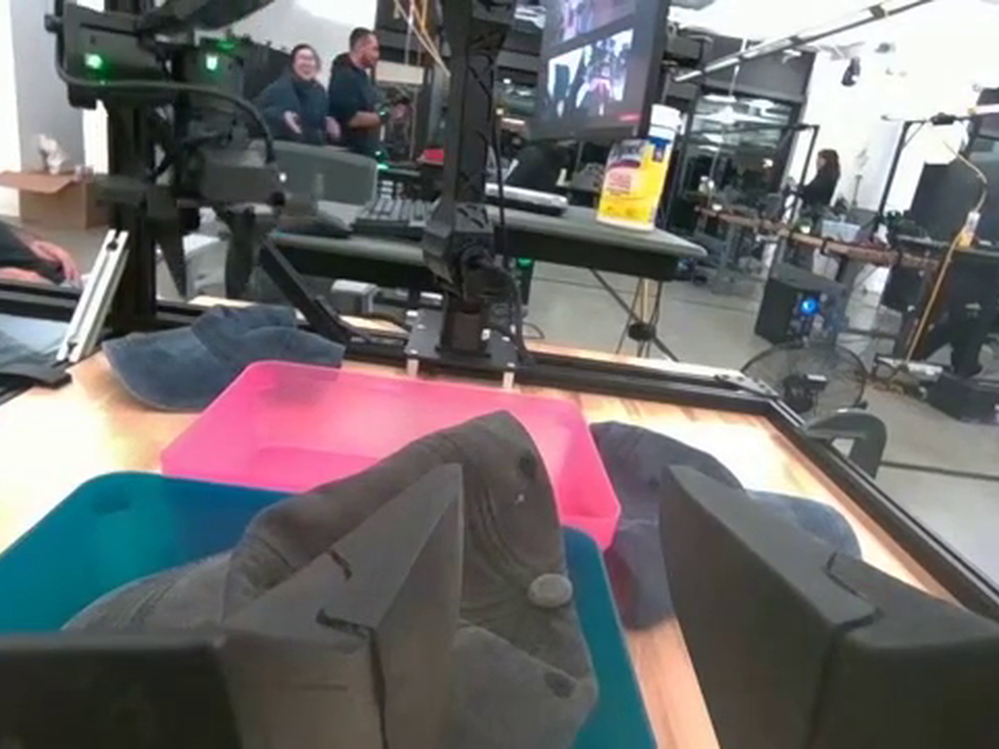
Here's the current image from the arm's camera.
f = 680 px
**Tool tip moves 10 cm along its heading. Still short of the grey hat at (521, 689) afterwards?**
No.

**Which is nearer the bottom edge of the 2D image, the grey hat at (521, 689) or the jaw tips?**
The grey hat at (521, 689).

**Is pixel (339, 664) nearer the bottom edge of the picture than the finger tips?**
Yes.

